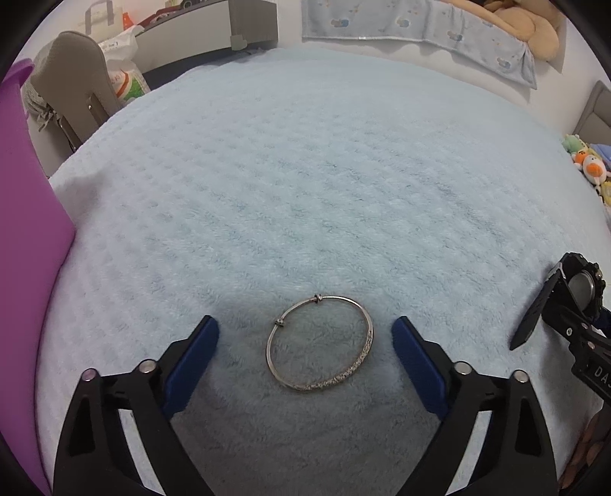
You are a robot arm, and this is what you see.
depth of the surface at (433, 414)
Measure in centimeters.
around 7.9 cm
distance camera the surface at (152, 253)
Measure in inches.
around 5.1 in
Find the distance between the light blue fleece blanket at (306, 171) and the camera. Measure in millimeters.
around 172 mm
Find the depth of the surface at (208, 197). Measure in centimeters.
around 15.8 cm
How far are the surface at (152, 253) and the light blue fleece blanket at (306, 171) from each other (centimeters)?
around 12.6 cm
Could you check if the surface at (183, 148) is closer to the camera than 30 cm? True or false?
true
